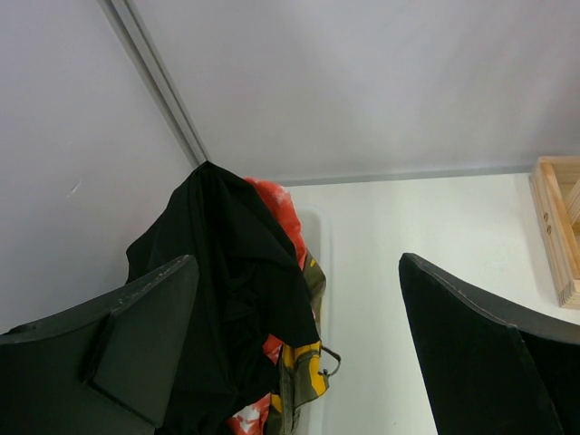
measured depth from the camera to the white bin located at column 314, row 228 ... 620 mm.
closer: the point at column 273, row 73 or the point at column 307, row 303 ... The point at column 307, row 303.
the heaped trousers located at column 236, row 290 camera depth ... 327 mm.
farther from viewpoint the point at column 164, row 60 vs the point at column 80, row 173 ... The point at column 164, row 60.
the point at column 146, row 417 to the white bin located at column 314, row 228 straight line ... 526 mm.
